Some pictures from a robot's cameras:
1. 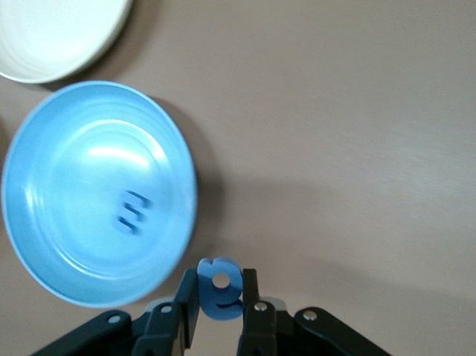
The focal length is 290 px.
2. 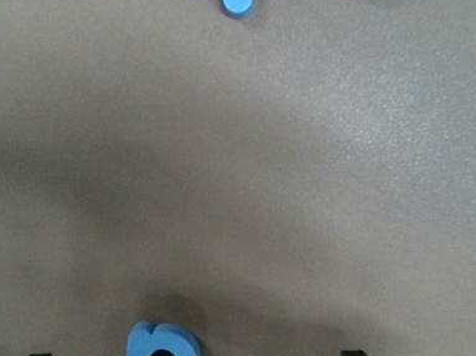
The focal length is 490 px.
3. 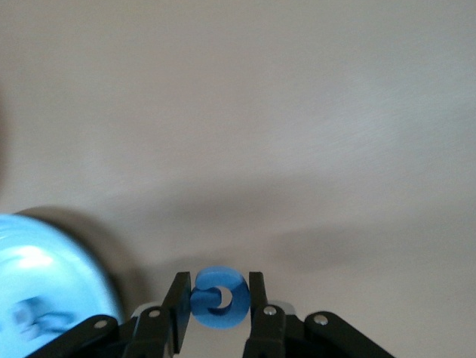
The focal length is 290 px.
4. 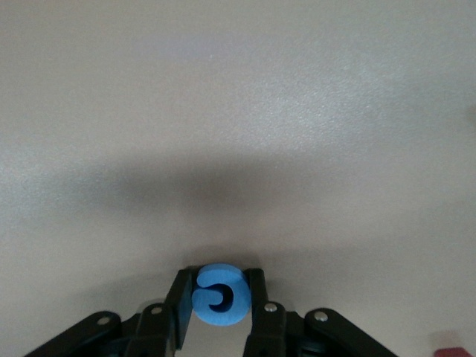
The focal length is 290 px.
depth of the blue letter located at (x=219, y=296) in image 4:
0.151 metres
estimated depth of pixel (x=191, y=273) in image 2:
0.158 metres
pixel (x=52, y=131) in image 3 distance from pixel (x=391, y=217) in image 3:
0.284 metres
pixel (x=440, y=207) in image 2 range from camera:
0.153 metres
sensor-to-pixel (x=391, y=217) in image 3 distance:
0.211 metres
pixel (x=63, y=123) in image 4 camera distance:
0.153 metres
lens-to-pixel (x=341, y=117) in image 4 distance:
0.147 metres
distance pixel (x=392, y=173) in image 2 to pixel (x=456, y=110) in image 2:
0.027 metres
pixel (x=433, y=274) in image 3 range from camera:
0.208 metres
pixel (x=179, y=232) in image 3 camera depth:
0.236 metres
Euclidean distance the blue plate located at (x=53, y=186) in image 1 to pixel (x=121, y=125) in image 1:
0.097 metres
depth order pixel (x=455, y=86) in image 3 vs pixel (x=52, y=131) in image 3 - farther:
Pixel (x=52, y=131) in image 3
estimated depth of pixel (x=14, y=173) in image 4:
0.156 metres
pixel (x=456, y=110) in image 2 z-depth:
0.150 metres
